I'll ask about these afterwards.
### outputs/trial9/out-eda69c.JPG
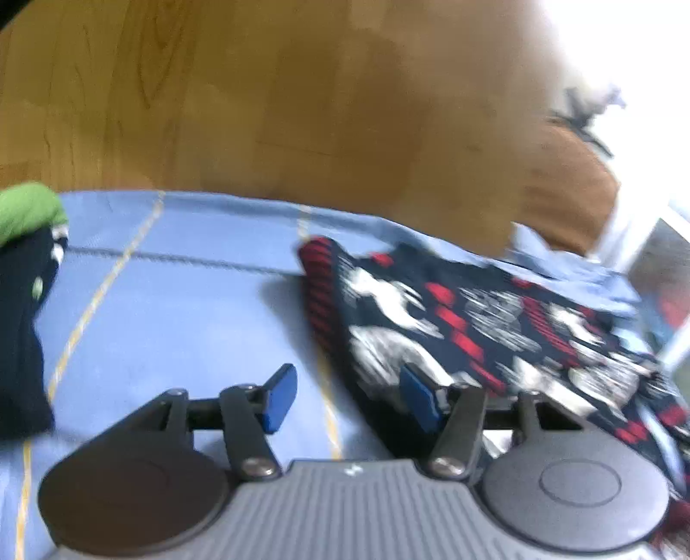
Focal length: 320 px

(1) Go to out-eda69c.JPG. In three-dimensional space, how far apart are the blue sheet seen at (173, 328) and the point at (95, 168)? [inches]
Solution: 9.3 inches
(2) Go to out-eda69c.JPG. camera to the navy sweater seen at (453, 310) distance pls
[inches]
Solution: 9.8 inches
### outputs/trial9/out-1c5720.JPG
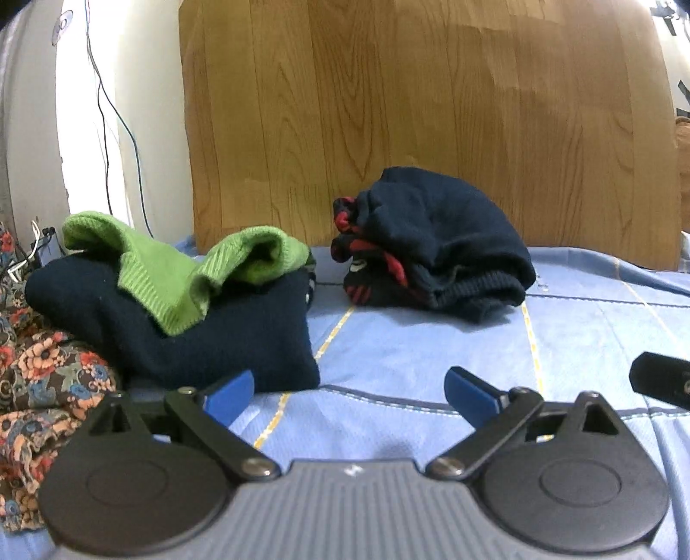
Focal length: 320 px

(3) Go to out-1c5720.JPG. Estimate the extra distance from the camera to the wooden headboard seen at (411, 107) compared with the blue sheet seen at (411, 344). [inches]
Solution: 4.7 inches
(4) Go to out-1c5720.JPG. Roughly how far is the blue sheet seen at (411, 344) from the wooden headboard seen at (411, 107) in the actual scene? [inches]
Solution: 11.8 inches
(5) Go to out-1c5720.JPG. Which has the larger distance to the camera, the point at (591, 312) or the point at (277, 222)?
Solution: the point at (277, 222)
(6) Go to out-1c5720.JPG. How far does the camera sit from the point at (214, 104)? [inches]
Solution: 15.8 inches
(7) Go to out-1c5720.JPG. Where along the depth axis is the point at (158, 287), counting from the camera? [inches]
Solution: 8.1 inches
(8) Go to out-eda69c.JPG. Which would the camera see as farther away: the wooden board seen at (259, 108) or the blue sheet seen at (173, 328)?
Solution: the wooden board
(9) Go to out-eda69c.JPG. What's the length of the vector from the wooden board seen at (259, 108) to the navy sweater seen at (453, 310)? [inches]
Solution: 10.4 inches
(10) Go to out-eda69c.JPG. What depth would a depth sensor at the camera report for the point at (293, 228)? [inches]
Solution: 12.3 inches
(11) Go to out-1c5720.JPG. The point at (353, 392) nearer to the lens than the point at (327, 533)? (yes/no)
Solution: no
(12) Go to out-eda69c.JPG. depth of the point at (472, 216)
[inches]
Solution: 16.0 inches
